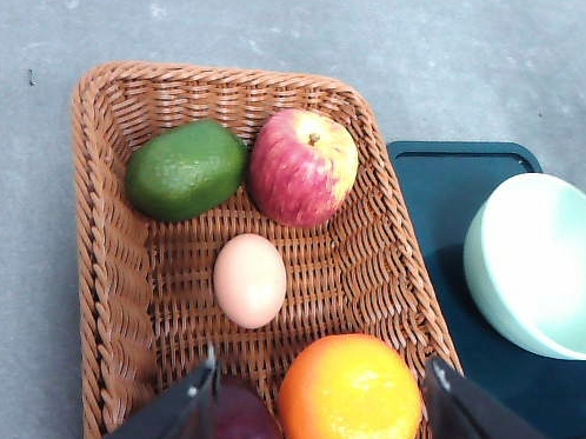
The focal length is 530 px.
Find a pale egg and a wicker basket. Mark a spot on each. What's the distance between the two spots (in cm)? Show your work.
Pale egg: pixel (250, 271), depth ≈ 31.6 cm
Wicker basket: pixel (153, 318), depth ≈ 32.5 cm
Gap in the image plane ≈ 6.6 cm
Depth gap = 32.5 - 31.6 = 0.9 cm
Straight-line distance = √(gap in the image plane² + depth gap²) = √(6.6² + 0.9²) = 6.7 cm
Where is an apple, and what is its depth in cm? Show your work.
Location: (305, 158)
Edges: (284, 224), (320, 115)
Size in the image = √((320 - 284)² + (224 - 115)²) = 115 px
True size ≈ 7.5 cm
Depth = focal length · true size / size in the image = 530 · 7.5 / 115 = 34.6 cm
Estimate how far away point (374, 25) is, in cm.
54.5
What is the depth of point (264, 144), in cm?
33.6
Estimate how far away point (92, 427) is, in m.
0.24
